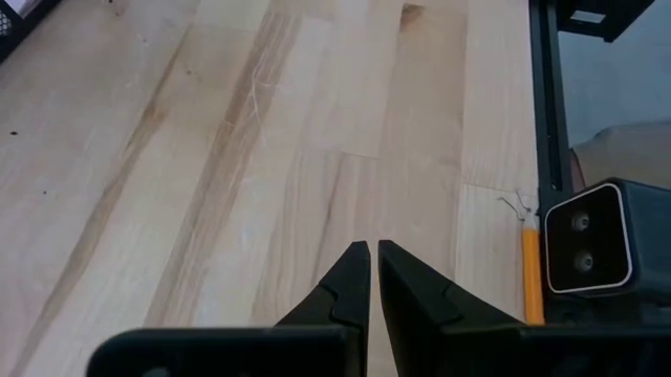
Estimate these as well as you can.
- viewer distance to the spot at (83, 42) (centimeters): 21.8
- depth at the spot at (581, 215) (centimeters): 14.7
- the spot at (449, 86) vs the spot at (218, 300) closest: spot at (218, 300)
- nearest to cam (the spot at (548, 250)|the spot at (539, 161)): spot at (548, 250)
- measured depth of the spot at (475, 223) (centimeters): 18.0
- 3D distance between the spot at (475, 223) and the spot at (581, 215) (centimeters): 4.7
